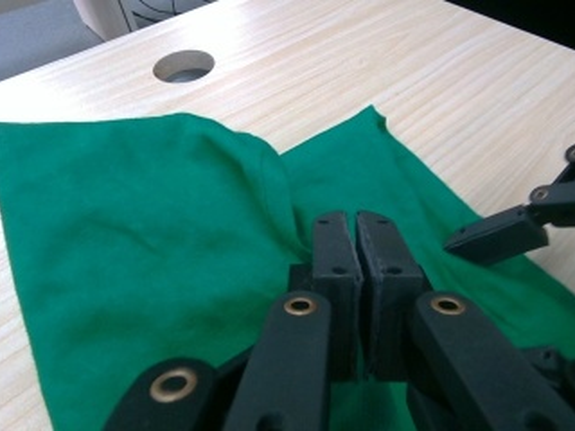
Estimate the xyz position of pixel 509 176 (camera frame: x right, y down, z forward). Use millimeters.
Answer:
(135, -24, 227)

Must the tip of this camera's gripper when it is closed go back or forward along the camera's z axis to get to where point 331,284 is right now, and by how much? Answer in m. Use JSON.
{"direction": "back", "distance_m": 0.034}

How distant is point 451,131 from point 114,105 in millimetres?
244

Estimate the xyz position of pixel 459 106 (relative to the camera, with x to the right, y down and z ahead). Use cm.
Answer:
(12.4, -7.8, 27.2)

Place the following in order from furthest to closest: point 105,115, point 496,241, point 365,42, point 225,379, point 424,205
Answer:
point 365,42
point 105,115
point 424,205
point 496,241
point 225,379

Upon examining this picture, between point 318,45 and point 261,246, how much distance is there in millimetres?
214

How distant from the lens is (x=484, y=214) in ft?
0.694

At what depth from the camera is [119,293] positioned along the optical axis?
0.633ft

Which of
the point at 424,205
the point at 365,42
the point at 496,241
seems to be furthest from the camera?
the point at 365,42

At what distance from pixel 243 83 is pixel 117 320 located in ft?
0.651

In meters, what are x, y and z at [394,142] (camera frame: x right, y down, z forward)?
(0.069, -0.047, 0.247)

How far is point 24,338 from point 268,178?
0.460ft

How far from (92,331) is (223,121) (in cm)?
15.8

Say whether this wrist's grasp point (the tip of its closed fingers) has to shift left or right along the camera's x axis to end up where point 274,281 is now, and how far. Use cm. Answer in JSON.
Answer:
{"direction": "left", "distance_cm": 2.5}

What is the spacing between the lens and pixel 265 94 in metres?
0.295

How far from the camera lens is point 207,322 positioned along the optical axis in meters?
0.180

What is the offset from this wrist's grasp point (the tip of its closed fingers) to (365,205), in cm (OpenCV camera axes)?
(2.6, -1.3, 10.4)

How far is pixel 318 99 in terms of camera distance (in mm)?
287

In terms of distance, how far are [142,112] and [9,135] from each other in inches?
3.38

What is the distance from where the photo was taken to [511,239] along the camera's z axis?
0.166 m

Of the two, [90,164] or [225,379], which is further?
[90,164]

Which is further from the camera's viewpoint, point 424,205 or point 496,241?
point 424,205

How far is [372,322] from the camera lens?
0.264 feet

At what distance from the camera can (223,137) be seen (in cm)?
25.0

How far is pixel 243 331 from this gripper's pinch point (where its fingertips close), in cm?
8.6

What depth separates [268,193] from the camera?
8.64 inches

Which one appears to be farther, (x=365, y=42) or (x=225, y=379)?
(x=365, y=42)
